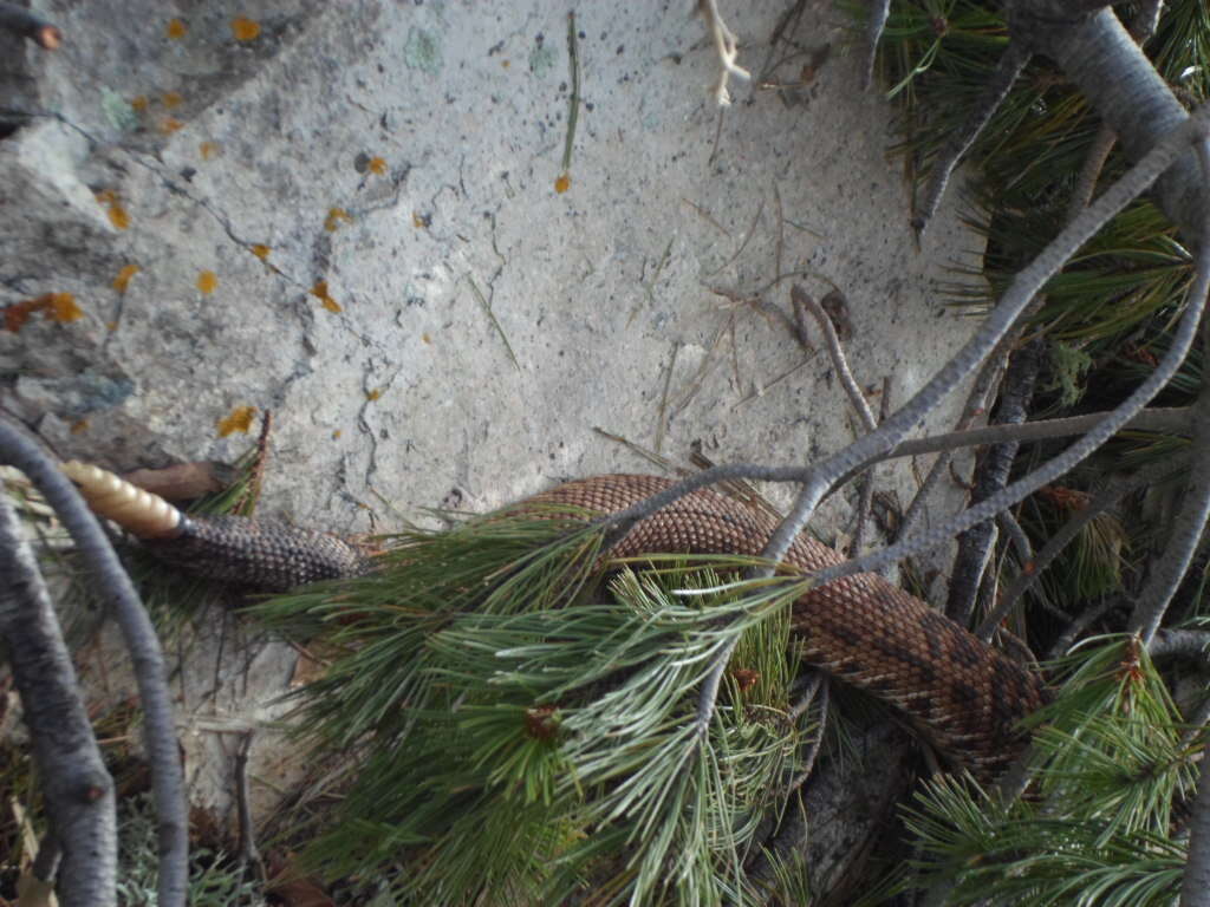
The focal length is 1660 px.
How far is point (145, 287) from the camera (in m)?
0.465
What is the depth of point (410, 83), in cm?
50.6
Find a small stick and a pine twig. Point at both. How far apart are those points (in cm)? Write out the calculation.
Small stick: at (573, 95), depth ≈ 54.1 cm
Pine twig: at (991, 483), depth ≈ 62.8 cm
Difference across the image ≈ 20.2 cm
Depth difference = 62.8 − 54.1 = 8.7 cm
Straight-line distance = √(difference across the image² + depth difference²) = √(20.2² + 8.7²) = 22.0 cm
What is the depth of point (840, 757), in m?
0.547
